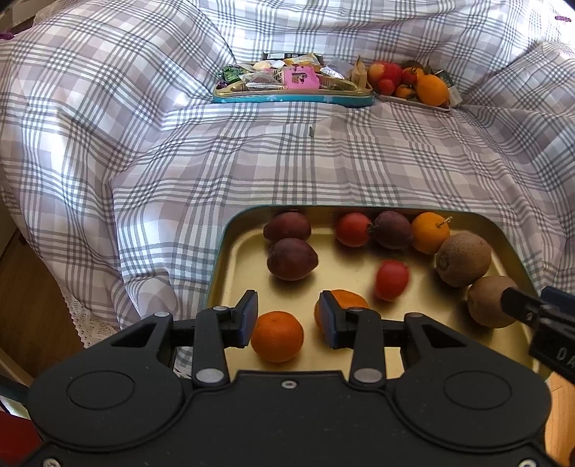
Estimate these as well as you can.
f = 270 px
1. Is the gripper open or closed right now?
Open.
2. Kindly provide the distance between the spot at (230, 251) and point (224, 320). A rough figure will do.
0.16 m
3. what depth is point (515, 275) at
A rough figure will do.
0.21 m
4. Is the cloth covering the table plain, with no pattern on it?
No, the cloth has a checked pattern.
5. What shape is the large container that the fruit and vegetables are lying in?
A rectangle with rounded corners.
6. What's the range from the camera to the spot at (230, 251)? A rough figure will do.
0.26 m
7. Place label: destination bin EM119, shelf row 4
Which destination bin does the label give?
The label gives destination bin EM119.
